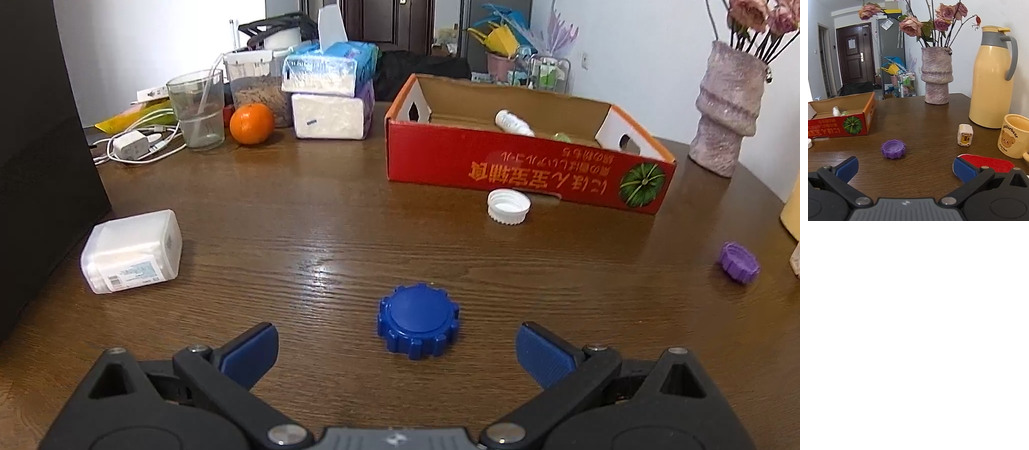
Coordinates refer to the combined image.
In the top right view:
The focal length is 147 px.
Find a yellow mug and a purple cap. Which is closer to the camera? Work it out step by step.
Yellow mug: pixel (1019, 139), depth ~ 25.0 cm
Purple cap: pixel (893, 149), depth ~ 32.6 cm
Comparison: 25.0 < 32.6
Closer: yellow mug
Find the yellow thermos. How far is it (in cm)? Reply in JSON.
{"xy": [991, 80], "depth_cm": 34.6}
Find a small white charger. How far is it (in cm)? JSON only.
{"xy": [965, 135], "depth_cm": 32.7}
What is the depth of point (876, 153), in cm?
34.1
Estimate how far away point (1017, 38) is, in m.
0.341
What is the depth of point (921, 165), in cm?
29.4
